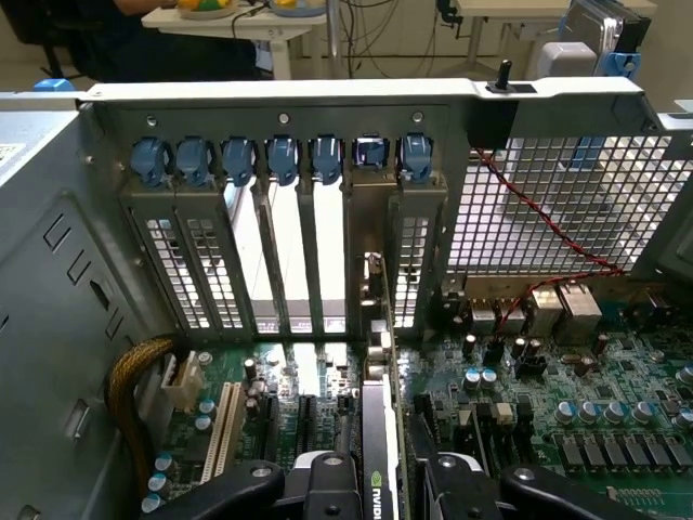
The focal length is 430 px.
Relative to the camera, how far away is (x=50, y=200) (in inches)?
5.97

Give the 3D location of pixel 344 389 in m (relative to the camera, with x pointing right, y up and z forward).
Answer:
(-0.001, -0.070, 0.241)

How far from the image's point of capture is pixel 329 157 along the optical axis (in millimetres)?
188

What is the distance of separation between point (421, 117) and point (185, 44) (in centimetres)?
180.7

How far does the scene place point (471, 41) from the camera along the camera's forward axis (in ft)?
8.733

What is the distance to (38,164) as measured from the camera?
0.477 ft

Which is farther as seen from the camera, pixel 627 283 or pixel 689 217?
pixel 627 283

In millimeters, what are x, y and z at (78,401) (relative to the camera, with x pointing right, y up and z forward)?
(-106, -54, 167)

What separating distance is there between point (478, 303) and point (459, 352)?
0.032 metres

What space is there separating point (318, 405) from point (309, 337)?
45mm

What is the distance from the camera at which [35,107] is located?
0.550 feet

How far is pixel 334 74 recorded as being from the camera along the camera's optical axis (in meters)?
0.622

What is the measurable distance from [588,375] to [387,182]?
169 mm

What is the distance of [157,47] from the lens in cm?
167.4

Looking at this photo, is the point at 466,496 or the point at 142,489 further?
the point at 142,489

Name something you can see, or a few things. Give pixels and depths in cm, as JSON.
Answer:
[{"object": "gpu", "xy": [375, 433], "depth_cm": 14.2}]

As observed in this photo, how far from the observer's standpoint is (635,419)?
224mm

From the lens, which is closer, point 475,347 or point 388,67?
point 475,347
